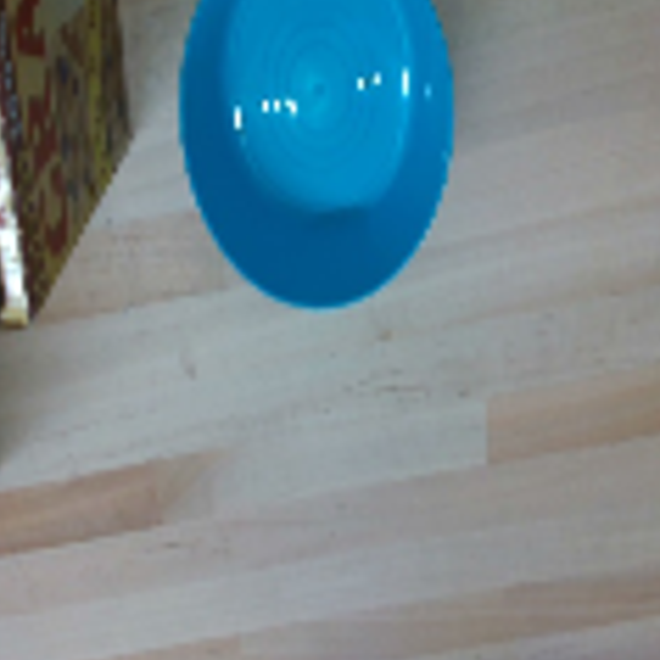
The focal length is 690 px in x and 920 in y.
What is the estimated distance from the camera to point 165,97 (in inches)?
13.03

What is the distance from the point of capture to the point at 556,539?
0.430 m

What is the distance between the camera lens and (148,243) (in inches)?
14.10

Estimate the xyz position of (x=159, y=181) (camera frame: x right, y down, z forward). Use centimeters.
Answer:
(-8.5, -5.5, 34.6)

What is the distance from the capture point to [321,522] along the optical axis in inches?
16.80

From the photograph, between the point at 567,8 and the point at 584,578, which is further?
the point at 584,578

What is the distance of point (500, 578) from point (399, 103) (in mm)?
241

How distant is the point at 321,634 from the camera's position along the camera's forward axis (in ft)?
1.513

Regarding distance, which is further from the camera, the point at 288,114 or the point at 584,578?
the point at 584,578

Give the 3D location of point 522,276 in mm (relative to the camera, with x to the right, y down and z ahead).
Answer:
(102, -21, 364)

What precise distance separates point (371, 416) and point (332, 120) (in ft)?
0.433

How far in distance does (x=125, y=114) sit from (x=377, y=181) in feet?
0.404

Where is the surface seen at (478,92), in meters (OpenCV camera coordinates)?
(0.070, -0.085, 0.328)

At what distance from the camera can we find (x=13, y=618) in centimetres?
45.7

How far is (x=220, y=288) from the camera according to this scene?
0.367 m

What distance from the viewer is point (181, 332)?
378mm

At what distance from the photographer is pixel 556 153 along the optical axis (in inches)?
13.36

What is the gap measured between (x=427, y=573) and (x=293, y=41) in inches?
10.21

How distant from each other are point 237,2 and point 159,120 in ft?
0.187

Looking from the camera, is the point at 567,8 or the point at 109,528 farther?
the point at 109,528

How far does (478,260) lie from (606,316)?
0.248ft
